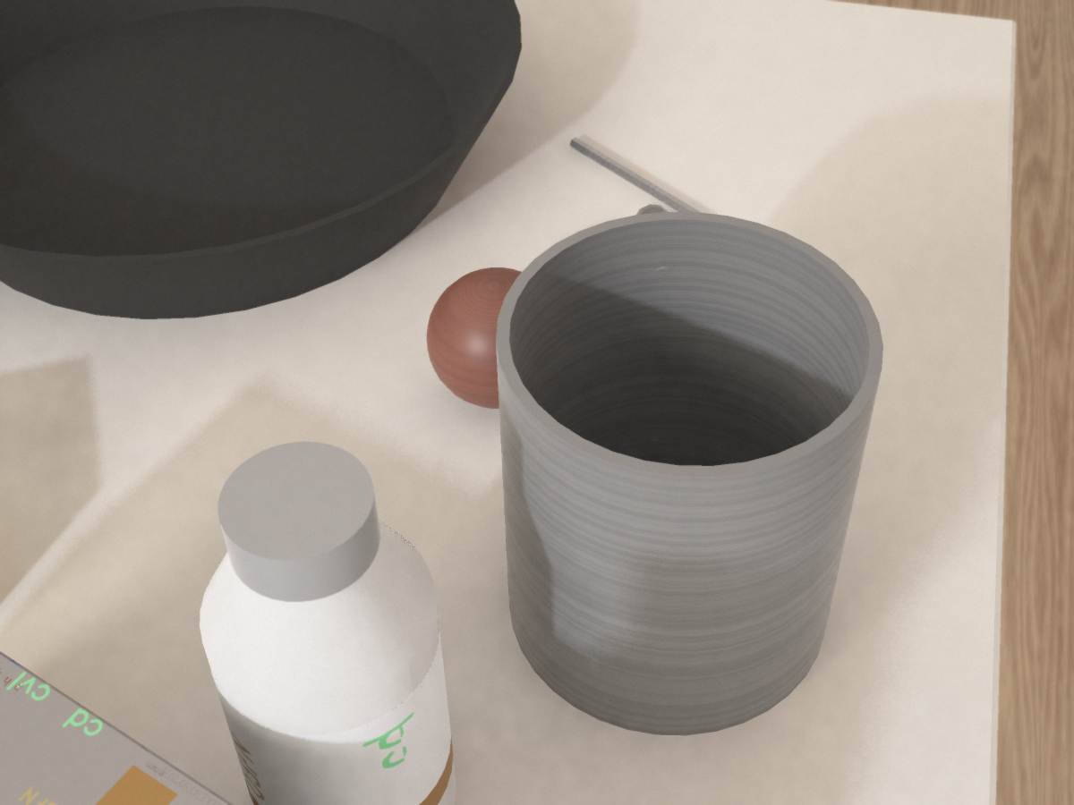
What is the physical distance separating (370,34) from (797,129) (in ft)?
0.585

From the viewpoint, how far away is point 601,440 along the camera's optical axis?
410 millimetres

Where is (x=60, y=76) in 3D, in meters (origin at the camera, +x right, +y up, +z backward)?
(-0.188, 0.129, -0.578)

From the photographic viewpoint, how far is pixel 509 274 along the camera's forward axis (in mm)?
434

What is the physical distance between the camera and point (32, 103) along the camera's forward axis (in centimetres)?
56.5

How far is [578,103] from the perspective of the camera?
0.566 m

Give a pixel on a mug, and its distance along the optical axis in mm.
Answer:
(686,383), 398 mm

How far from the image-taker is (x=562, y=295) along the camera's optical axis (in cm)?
36.1

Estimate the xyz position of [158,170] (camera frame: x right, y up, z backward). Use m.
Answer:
(-0.138, 0.085, -0.534)

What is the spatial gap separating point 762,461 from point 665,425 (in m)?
0.109

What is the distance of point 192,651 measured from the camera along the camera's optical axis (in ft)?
1.286

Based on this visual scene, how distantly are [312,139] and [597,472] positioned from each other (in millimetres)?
280

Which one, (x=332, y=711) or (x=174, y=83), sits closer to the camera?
(x=332, y=711)

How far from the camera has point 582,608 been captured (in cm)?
34.5

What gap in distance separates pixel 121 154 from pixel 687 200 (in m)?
0.210

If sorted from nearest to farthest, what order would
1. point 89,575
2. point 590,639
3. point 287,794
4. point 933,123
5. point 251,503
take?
point 251,503, point 287,794, point 590,639, point 89,575, point 933,123

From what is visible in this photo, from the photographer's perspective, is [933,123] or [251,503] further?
[933,123]

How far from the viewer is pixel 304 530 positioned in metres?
0.276
